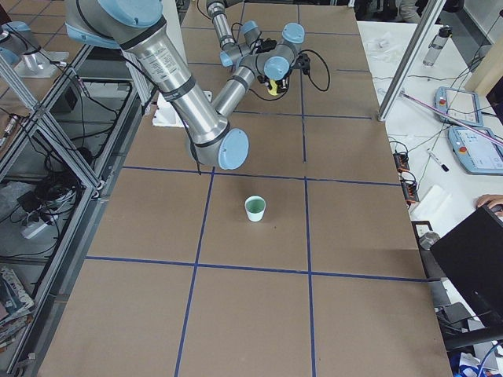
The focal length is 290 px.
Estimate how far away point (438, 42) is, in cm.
181.4
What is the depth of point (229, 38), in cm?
144.7
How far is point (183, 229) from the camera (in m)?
1.10
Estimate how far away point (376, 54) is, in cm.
194.0
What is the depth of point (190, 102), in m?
0.73
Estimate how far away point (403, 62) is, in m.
1.20
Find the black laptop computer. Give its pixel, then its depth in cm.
(470, 256), 83.1 cm
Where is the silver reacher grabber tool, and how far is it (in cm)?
(462, 122), 151.9 cm
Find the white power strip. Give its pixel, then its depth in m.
(27, 232), 1.863 m
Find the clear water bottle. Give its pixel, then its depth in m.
(436, 45), 1.825 m
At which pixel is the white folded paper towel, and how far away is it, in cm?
(437, 205), 126.4 cm
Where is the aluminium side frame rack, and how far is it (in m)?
(61, 149), 1.759 m
